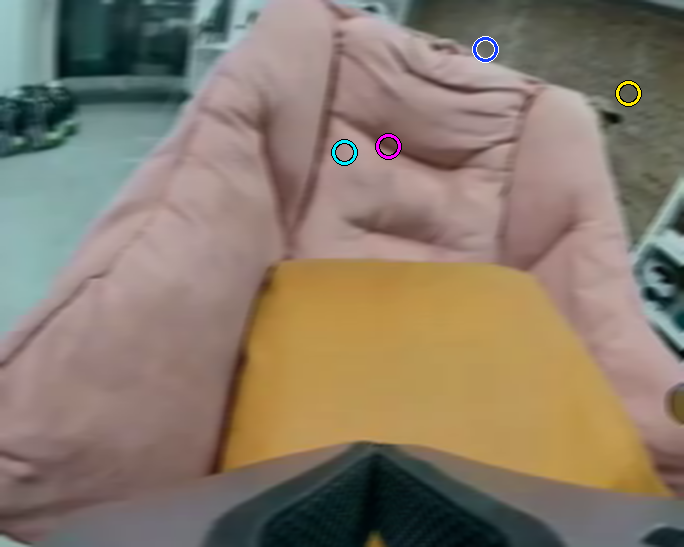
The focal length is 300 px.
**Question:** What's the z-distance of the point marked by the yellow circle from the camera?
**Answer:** 182.2 cm

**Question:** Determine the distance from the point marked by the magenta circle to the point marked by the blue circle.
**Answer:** 406.1 cm

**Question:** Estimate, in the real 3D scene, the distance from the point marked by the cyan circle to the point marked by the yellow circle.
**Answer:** 318.1 cm

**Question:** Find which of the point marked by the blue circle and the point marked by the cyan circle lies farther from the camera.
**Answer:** The point marked by the blue circle

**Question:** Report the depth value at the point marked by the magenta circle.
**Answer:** 48.2 cm

